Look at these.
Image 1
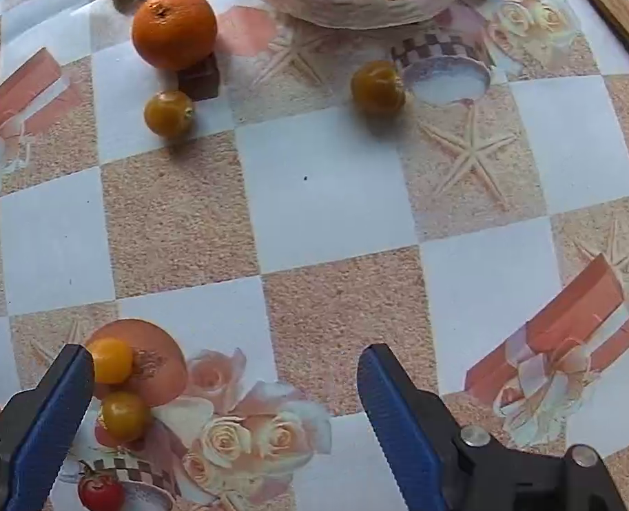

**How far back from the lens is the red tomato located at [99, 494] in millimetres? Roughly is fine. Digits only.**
148

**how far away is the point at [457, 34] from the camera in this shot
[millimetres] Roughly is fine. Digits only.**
176

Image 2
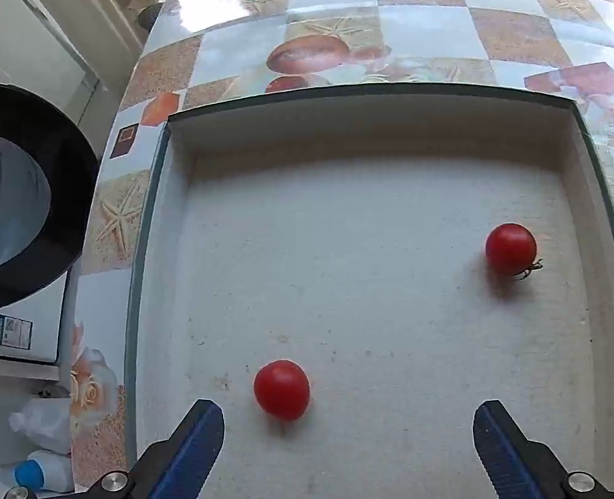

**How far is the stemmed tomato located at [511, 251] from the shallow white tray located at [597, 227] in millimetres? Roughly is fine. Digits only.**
49

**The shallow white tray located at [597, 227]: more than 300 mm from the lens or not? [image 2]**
no

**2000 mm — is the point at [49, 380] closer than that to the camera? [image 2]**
yes

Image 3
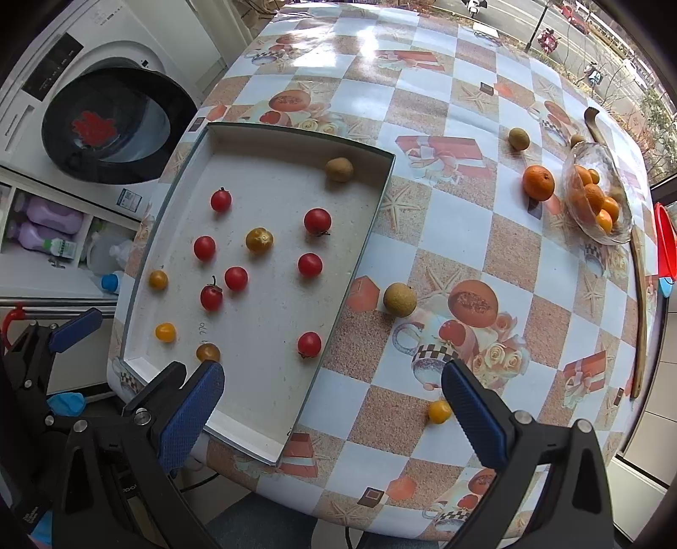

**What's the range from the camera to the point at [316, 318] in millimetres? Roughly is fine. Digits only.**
222

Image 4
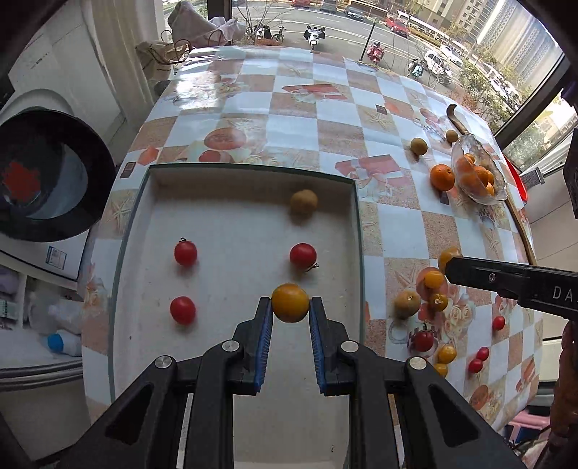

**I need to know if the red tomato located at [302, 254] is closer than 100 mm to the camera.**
no

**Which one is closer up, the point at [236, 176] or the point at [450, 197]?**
point at [236, 176]

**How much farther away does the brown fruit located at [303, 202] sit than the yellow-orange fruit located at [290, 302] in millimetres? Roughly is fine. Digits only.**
90

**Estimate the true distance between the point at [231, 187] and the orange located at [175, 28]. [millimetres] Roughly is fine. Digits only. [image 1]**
72

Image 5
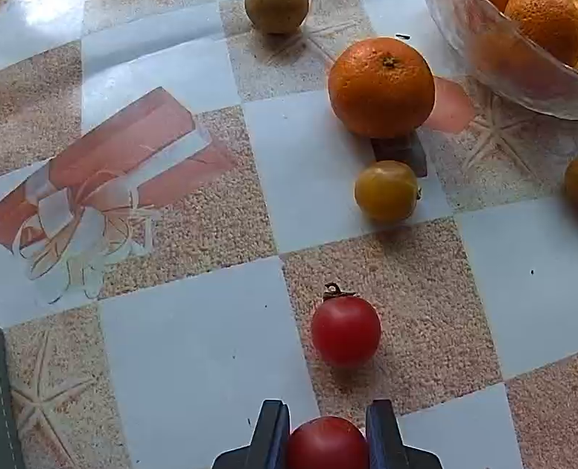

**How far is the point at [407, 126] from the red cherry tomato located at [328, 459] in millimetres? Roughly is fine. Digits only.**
113

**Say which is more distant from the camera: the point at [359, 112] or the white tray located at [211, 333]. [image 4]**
point at [359, 112]

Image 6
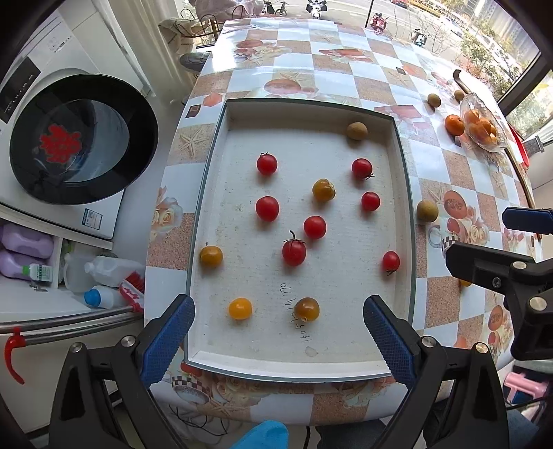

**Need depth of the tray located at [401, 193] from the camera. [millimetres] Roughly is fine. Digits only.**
203

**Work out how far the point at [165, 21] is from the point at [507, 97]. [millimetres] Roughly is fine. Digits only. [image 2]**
291

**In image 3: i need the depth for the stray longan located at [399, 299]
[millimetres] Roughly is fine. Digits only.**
196

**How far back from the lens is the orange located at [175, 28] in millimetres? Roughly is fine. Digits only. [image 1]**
148

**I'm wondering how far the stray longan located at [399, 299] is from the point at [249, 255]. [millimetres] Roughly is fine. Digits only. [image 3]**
139

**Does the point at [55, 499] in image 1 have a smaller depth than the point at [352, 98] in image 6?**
yes

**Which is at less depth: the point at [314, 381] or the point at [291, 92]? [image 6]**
point at [314, 381]

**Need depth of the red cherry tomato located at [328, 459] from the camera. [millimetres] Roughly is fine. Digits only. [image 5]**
103

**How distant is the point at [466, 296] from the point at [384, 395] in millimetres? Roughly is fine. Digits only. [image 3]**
114

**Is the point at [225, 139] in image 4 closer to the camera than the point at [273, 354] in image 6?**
no

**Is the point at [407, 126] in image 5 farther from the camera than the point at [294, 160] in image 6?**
no

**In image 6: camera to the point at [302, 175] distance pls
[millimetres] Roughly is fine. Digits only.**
223

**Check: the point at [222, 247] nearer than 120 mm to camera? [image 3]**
no

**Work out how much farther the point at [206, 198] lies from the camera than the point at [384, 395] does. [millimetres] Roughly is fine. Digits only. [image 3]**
34

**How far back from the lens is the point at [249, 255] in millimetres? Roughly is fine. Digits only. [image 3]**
233

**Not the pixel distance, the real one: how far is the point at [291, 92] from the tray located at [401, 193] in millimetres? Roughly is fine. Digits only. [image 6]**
203

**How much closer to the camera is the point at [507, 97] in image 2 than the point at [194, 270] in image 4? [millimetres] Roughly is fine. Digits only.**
34

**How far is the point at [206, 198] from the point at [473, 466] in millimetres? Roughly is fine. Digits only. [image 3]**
406

